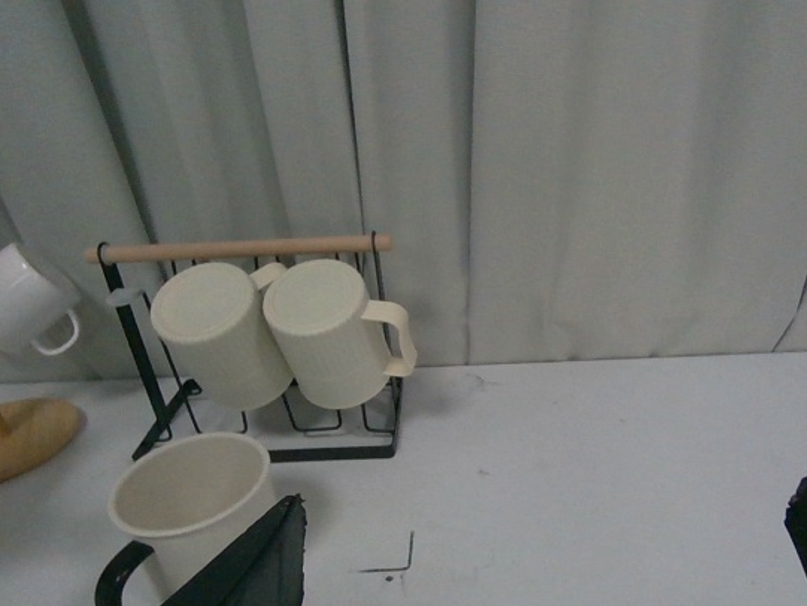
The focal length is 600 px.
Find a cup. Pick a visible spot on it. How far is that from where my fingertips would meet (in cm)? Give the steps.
Where the fingertips would meet: at (522, 499), depth ≈ 10.0 cm
Cup: at (35, 294), depth ≈ 47.4 cm
Forward = object depth − fingertip depth = 47.4 − 10.0 = 37.4 cm
Right of the fingertips ≈ -36.3 cm
Down from the fingertips ≈ -8.0 cm
Total distance = √(forward² + right² + down²) = √(37.4² + (-36.3)² + (-8.0)²) = 52.7 cm
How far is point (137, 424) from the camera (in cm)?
56.9
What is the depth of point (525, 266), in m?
0.566
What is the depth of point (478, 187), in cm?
51.5
